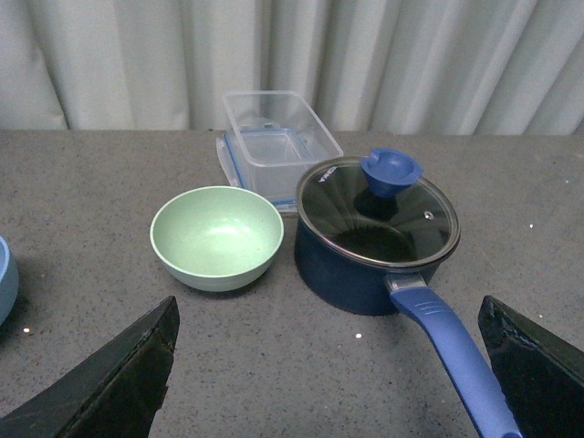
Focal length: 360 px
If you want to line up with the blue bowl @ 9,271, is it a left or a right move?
Left

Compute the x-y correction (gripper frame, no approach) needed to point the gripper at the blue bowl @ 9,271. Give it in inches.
Left: 9.5 in, down: 4.4 in

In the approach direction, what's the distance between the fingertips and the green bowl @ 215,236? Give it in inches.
~11.2 in

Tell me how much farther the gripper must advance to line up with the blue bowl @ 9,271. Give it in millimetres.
~159 mm

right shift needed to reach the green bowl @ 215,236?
Nope

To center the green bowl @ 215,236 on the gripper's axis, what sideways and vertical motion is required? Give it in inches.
Left: 3.9 in, down: 6.2 in

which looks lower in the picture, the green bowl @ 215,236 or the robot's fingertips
The robot's fingertips

